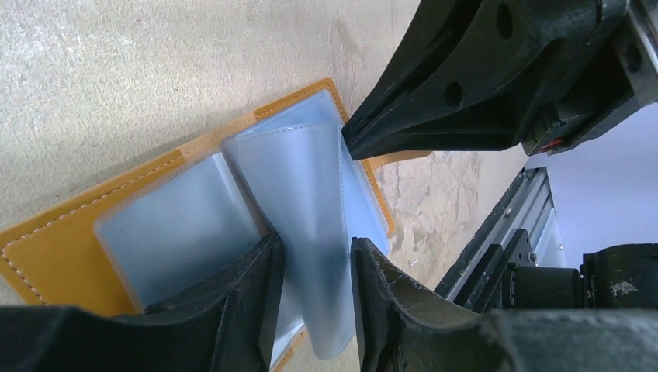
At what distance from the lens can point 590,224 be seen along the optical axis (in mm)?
540

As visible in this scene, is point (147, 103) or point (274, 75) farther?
point (274, 75)

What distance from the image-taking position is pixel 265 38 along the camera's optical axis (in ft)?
0.542

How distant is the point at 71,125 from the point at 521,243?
0.429 meters

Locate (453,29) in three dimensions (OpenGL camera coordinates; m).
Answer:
(0.038, 0.050, -0.106)

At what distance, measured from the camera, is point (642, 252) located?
272mm

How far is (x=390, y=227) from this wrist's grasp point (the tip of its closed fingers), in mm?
88

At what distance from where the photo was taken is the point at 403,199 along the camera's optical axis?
241 millimetres

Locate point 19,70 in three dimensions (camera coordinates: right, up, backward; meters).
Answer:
(-0.092, 0.034, -0.097)

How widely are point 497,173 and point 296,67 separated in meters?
0.312

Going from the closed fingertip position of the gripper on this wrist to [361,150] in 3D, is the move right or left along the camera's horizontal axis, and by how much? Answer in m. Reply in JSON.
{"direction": "right", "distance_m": 0.021}

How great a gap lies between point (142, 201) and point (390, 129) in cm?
9.8

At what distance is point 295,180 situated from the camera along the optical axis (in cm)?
12.3

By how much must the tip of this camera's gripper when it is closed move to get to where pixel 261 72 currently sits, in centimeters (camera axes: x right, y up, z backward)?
(-2.8, 8.0, -1.3)

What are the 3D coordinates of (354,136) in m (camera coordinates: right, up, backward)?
(0.010, 0.025, -0.165)

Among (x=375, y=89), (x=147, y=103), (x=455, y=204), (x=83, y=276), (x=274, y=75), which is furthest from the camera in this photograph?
(x=455, y=204)

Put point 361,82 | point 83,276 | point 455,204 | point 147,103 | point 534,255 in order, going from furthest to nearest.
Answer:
point 534,255, point 455,204, point 361,82, point 147,103, point 83,276

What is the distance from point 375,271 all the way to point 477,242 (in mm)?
279

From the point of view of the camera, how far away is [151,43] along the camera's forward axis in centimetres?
12.5

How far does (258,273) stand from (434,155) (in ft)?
0.711

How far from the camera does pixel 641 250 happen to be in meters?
0.273

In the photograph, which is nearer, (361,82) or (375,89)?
(375,89)

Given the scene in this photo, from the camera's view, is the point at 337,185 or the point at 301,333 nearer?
the point at 337,185

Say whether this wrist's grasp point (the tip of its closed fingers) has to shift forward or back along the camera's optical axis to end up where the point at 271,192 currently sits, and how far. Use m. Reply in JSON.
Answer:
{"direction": "back", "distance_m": 0.021}

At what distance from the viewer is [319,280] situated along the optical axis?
0.135 meters

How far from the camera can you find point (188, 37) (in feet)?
0.447
